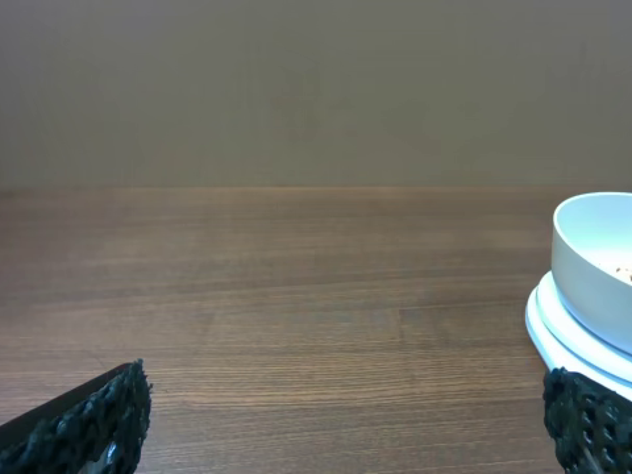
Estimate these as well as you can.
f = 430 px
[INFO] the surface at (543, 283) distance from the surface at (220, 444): 27 centimeters
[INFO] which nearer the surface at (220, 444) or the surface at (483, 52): The surface at (220, 444)
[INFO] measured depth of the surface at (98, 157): 61 centimeters
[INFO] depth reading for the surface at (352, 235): 50 centimeters
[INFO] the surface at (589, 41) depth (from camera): 52 centimeters
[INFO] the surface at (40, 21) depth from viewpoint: 53 centimeters
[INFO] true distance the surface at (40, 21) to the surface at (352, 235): 44 centimeters
